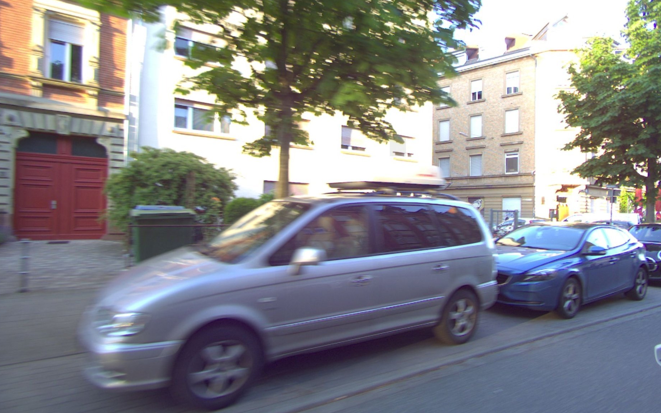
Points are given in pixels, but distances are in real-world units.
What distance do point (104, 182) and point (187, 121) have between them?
14.6ft

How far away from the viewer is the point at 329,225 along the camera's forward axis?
4.61 meters

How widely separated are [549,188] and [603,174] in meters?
16.5

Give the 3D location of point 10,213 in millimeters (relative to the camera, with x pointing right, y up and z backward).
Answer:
(-10428, -223, -11499)

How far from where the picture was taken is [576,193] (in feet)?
96.3

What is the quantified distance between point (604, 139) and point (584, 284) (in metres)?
8.84

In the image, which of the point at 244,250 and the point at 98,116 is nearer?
the point at 244,250

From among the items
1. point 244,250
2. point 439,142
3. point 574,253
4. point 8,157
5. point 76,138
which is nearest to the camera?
point 244,250

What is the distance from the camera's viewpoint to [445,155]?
115ft

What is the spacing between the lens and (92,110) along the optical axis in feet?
40.1

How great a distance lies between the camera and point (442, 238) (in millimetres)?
4071

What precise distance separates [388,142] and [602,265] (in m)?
4.17

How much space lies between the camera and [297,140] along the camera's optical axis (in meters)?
7.44

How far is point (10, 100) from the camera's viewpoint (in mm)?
11107

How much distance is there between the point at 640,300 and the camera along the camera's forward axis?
6.56 metres

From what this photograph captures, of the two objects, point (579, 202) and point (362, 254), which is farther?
point (579, 202)

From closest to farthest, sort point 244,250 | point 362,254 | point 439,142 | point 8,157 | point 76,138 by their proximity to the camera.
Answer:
point 244,250
point 362,254
point 8,157
point 76,138
point 439,142

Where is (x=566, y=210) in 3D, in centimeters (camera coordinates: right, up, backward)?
(1978, -36, -2950)

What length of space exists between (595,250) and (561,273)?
96 cm

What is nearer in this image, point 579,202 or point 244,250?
point 244,250

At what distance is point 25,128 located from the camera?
11.7 meters

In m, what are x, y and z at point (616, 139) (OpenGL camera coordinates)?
(9.59, 2.15, -11.86)

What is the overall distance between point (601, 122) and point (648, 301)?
857 centimetres
